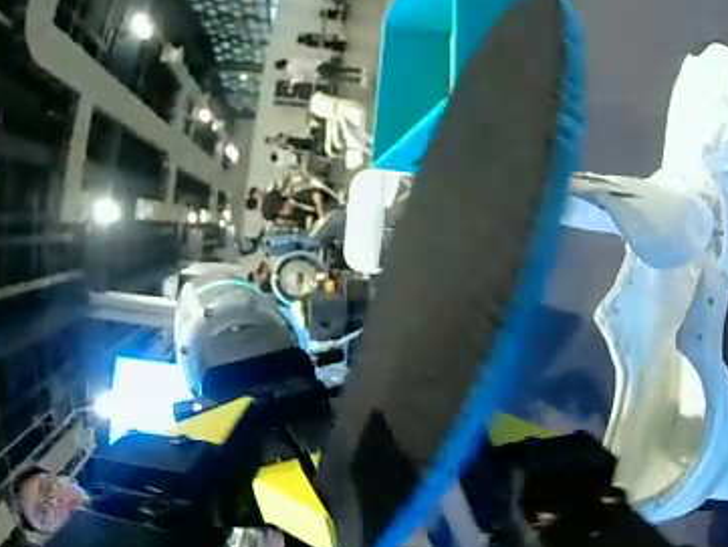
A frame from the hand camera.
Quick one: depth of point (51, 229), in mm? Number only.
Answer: 4783
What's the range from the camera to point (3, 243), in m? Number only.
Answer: 3.852
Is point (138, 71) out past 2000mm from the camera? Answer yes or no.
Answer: yes
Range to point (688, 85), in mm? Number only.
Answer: 184
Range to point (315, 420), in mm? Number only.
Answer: 203
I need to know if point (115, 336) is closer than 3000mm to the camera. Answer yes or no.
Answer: no
